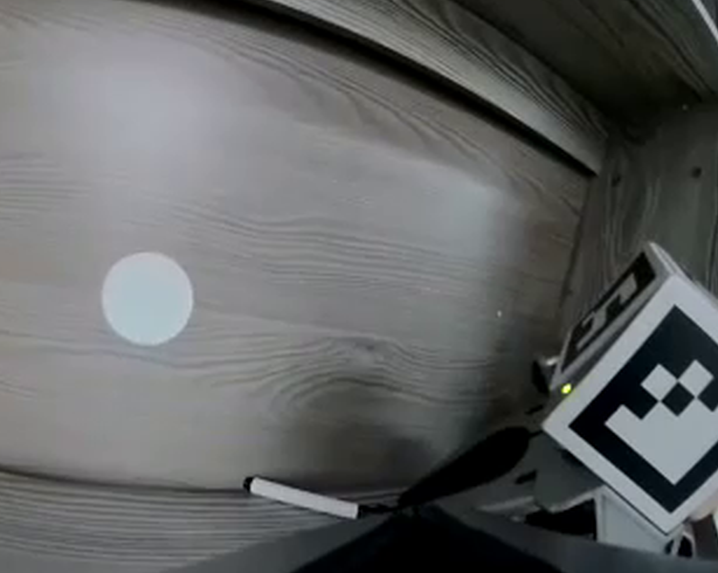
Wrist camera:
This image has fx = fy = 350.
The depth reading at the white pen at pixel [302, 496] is 19.5 centimeters.
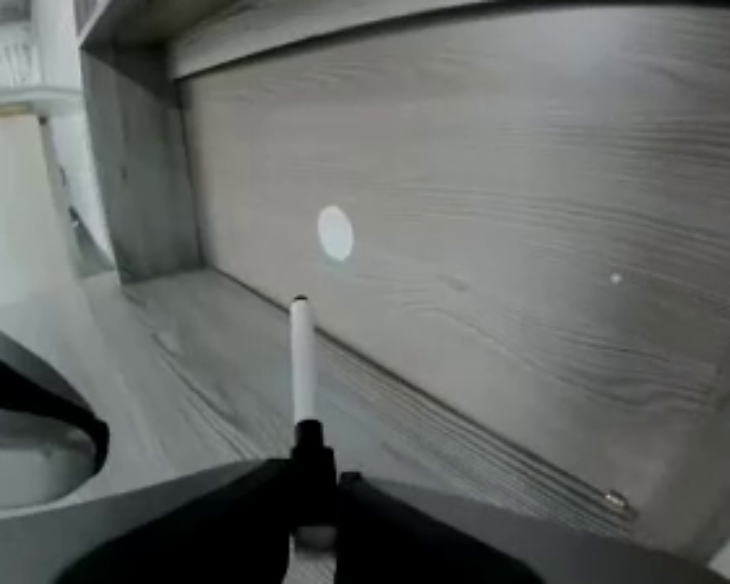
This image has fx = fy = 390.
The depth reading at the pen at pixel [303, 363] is 14.3 centimeters.
